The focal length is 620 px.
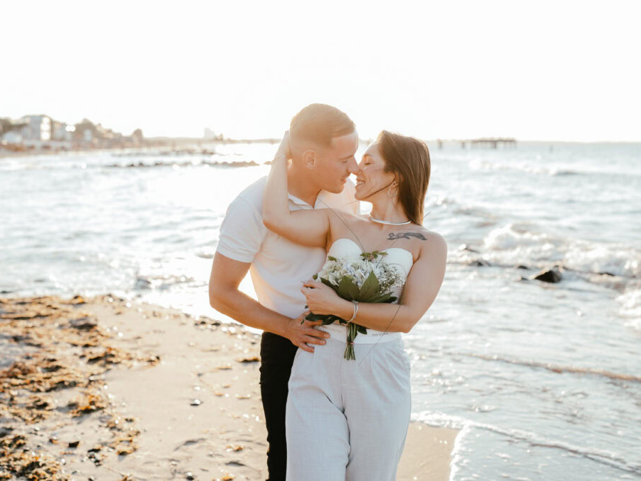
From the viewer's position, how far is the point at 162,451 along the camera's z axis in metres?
4.82

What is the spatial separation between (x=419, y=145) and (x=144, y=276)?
9.49 meters

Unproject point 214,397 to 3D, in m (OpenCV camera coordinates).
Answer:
(-1.00, 1.49, 5.92)

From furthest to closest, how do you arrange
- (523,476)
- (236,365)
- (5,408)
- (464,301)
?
(464,301) > (236,365) > (5,408) > (523,476)

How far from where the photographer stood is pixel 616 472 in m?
4.65

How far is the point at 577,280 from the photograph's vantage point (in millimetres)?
12384

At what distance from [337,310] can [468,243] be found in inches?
594

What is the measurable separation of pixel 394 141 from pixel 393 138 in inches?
0.7

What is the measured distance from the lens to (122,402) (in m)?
5.72

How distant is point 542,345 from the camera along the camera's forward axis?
25.8ft

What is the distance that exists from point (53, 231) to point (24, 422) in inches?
521

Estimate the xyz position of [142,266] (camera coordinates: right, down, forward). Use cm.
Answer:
(-366, 54, 1287)

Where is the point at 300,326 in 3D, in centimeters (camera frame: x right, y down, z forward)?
(-9, 41, 294)

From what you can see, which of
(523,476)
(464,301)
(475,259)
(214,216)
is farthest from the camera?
(214,216)

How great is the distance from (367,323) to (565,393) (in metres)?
4.36

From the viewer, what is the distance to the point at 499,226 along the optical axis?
1999cm

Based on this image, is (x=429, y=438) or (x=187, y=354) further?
(x=187, y=354)

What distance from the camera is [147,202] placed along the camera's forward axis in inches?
1127

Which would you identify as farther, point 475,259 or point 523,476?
point 475,259

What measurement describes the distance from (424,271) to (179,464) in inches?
108

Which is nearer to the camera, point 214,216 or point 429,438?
point 429,438

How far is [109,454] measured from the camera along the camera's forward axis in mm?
4708

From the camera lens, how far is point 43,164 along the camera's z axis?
221 feet
